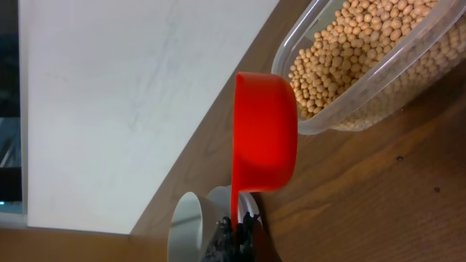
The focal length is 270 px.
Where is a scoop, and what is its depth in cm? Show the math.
Pixel: (265, 111)
Edge pixels: (232, 151), (296, 153)
Size in pixels = √((296 - 232)² + (153 - 151)²) = 64 px
Real size ≈ 2.4 cm
Distance from the camera = focal length · real size / size in pixels = 270 · 2.4 / 64 = 10.1 cm
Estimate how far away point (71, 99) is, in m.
0.556
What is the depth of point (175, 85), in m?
0.558
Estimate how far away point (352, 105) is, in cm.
18.5
